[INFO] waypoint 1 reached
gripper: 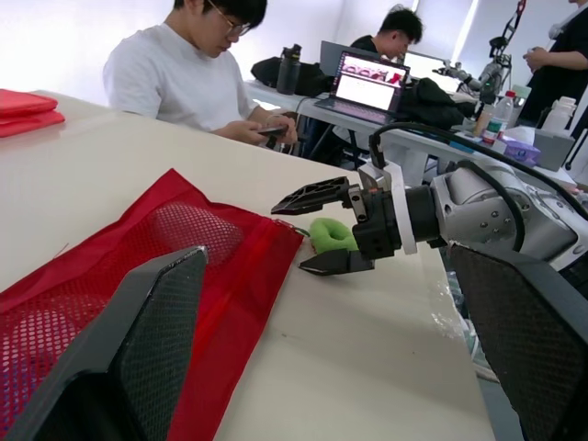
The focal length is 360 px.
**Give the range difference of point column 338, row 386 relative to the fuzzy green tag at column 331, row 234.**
-0.155 m

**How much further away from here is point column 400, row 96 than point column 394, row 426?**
1.216 m

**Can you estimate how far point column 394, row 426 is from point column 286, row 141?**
0.920 m

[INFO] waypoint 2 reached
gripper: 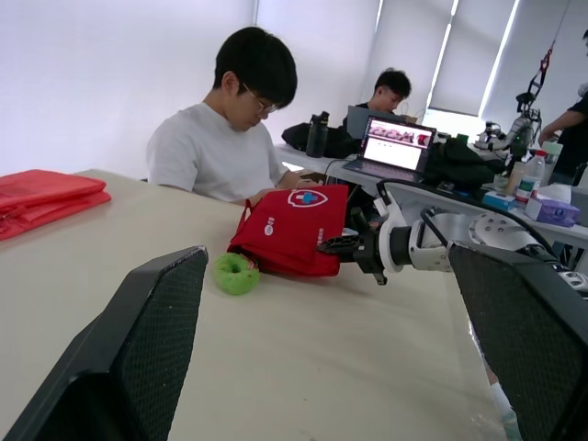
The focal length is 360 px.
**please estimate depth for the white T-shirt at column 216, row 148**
0.985 m

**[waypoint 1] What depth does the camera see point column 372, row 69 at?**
1.466 m

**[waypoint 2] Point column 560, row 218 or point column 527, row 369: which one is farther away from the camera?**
point column 560, row 218

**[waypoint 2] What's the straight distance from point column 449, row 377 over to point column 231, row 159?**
0.810 m

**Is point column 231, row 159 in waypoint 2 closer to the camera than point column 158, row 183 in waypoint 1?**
no

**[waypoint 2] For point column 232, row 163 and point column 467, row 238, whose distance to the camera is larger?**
point column 232, row 163

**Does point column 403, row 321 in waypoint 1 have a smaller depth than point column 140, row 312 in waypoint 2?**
no

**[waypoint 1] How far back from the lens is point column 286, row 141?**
1.073 m

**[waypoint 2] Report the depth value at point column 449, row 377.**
0.371 m

